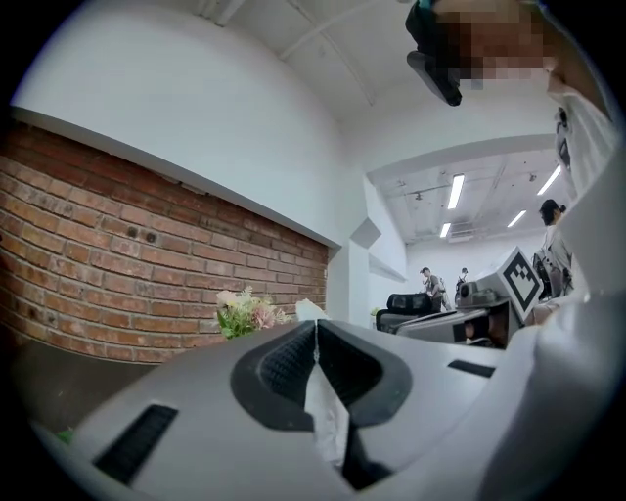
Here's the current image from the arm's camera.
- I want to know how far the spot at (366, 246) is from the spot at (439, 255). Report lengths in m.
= 4.472
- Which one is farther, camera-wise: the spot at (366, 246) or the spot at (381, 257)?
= spot at (381, 257)
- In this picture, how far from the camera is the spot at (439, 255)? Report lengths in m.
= 3.941
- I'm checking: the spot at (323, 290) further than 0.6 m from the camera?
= Yes.
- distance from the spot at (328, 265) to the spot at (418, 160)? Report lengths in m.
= 1.194
